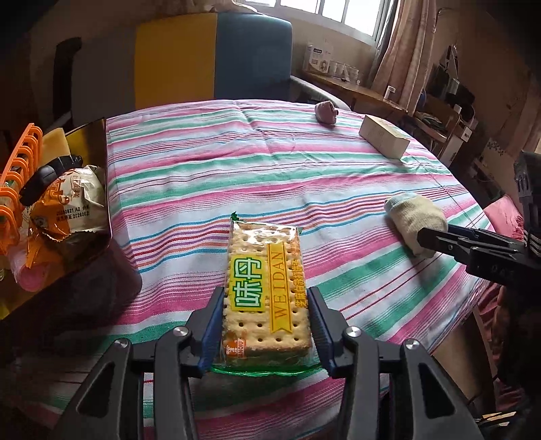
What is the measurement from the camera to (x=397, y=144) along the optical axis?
304 mm

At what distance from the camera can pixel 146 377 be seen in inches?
3.40

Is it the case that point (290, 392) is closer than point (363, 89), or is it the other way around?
point (290, 392)

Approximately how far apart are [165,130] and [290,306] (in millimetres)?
321

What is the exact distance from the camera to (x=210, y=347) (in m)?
0.077

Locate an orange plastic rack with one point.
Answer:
(20,176)

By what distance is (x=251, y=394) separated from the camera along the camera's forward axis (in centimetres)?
9.5

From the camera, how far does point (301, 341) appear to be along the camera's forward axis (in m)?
0.095

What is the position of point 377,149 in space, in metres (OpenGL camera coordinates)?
(0.221, 0.174, -0.344)

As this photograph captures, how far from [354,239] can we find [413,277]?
71 mm

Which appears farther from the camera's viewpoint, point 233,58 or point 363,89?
point 363,89

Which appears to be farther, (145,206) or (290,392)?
(145,206)

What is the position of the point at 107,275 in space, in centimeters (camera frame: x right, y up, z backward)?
(-8.8, -2.2, -9.0)

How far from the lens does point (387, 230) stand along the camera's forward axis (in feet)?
0.637

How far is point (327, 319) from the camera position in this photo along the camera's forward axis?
0.279 ft

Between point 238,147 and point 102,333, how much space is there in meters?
0.257

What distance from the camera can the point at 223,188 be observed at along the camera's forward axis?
0.659 feet

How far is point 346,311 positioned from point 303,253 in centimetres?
5.7

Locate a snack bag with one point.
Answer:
(68, 202)
